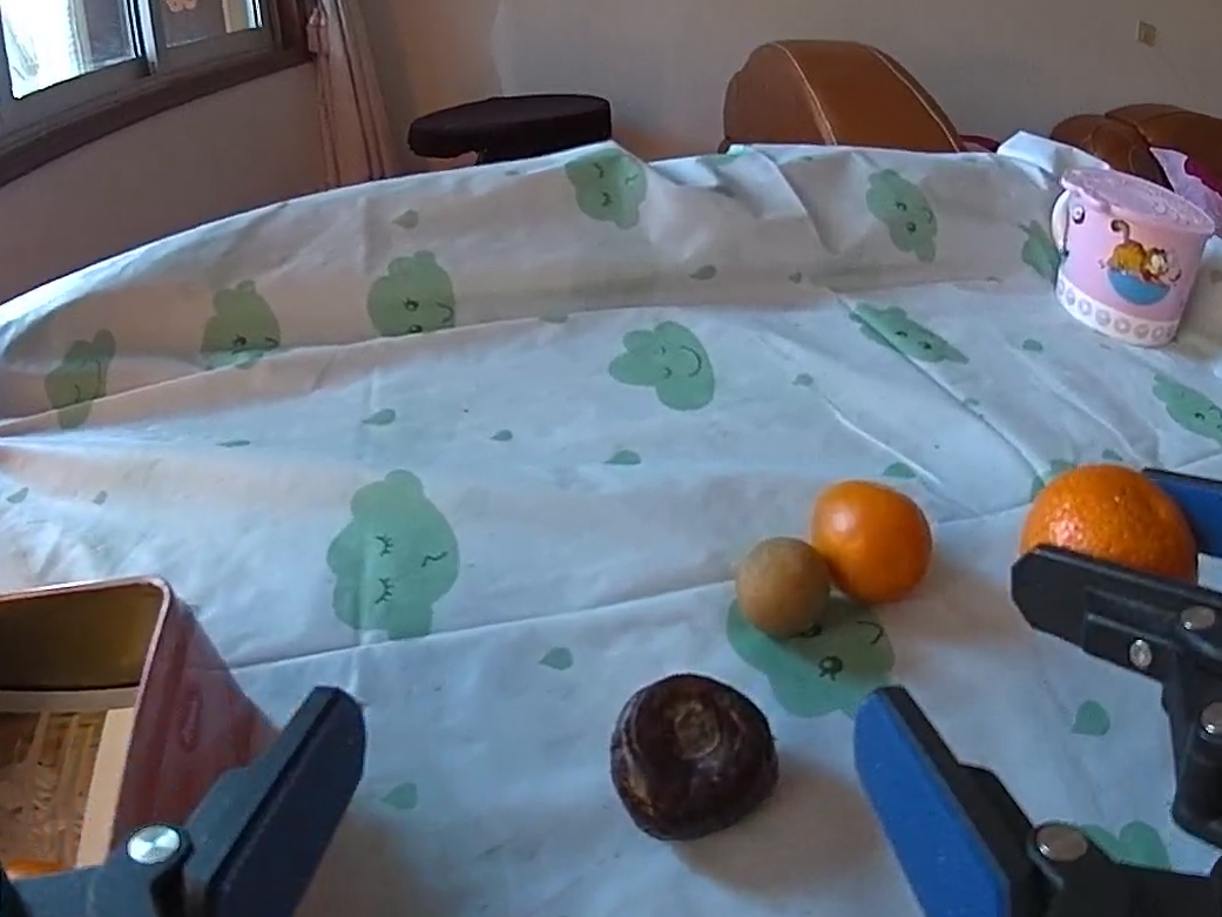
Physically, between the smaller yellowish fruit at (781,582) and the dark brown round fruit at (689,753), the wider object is the dark brown round fruit.
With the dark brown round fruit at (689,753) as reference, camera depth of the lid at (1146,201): farther.
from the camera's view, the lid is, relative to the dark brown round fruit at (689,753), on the right.
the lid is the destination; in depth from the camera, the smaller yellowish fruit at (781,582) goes farther
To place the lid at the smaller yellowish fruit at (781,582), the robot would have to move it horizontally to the left in the image.
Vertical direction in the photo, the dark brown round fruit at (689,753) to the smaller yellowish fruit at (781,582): up.
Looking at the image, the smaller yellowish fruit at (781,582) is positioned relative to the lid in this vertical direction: down.
